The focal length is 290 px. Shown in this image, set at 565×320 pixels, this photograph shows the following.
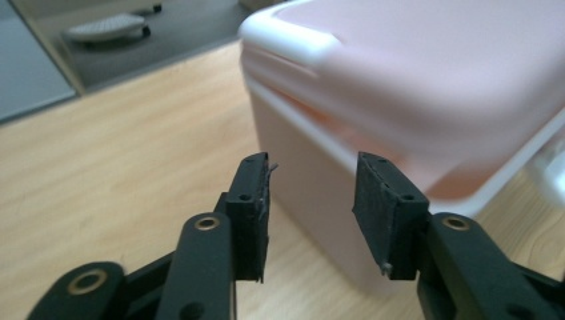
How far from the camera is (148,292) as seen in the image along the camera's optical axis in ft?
0.210

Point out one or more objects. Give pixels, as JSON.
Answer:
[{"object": "box", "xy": [427, 86]}]

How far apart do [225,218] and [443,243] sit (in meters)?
0.049

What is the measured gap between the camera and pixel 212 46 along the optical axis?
1.624 metres

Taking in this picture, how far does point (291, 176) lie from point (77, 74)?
167.3 centimetres

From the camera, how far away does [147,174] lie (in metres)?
0.299

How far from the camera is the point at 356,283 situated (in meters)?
0.221

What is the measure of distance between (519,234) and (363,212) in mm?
232

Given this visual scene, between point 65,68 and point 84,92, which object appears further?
point 84,92

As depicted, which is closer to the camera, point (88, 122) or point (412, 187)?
point (412, 187)

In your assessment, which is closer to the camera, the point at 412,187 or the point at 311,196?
the point at 412,187

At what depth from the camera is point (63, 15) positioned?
1106 millimetres

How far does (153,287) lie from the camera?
0.065 meters

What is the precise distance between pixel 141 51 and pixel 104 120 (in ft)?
4.872

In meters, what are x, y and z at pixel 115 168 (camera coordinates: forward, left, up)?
(0.305, 0.178, -0.009)

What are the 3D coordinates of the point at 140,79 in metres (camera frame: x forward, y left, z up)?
(0.415, 0.205, 0.117)

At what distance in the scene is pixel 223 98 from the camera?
378 millimetres

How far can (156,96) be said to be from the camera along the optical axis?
0.385m
